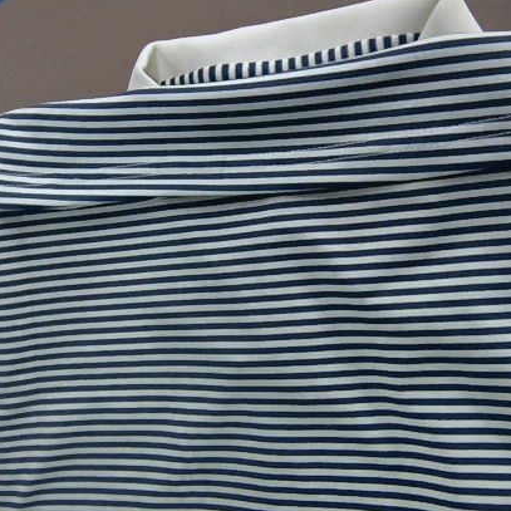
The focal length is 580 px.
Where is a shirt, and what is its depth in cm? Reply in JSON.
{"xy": [319, 325], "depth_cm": 27.0}
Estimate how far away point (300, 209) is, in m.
0.272
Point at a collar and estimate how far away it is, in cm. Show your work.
Location: (293, 38)
Edges: (131, 74), (466, 6)
Size in pixels = sqrt((466 - 131)^2 + (74 - 6)^2) = 342 px
Actual size: about 16.8 cm
Distance = focal length * actual size / size in pixels = 580 * 16.8 / 342 = 28.5 cm
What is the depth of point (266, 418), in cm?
28.1
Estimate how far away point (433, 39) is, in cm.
24.9
